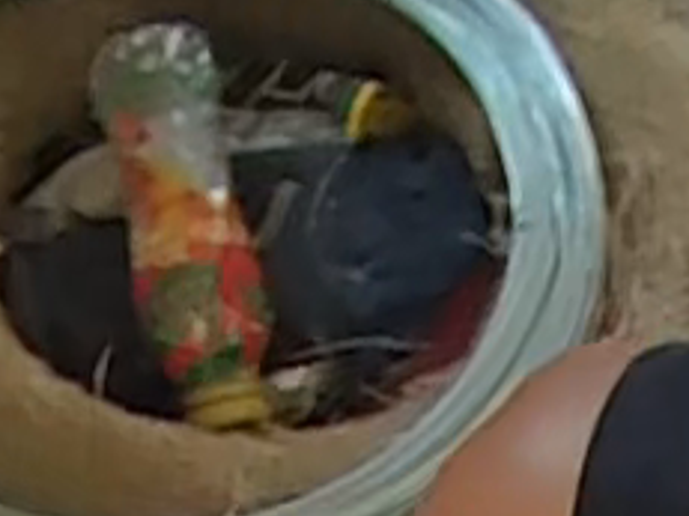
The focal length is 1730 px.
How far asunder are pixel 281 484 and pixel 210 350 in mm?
89

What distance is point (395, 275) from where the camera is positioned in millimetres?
794

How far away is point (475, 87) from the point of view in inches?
31.84

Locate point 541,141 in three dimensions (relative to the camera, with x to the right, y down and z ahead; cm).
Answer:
(8.7, -5.1, 77.4)

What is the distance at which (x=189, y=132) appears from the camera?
2.656 feet

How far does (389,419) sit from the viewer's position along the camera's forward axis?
0.727 meters

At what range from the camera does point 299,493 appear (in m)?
0.690

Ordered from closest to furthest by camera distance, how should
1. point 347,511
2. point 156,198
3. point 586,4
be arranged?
point 347,511
point 156,198
point 586,4

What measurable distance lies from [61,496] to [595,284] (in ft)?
0.788

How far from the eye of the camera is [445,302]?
2.596ft

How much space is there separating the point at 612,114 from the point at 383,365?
15.8 centimetres

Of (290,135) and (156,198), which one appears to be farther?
(290,135)

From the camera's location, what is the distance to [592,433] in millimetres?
480

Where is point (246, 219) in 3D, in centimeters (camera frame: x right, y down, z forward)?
(-4.6, -1.8, 79.8)

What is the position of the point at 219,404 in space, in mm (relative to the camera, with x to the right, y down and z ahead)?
(-55, 64, 757)

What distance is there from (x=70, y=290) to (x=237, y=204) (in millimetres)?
86

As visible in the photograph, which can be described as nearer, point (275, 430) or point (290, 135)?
point (275, 430)

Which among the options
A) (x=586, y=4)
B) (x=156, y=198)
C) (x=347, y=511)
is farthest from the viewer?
(x=586, y=4)

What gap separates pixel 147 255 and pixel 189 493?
0.120 metres

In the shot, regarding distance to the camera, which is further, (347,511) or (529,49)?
(529,49)

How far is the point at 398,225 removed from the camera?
2.693 ft

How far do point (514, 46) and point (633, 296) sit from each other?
0.390ft

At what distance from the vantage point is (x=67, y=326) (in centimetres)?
77.8
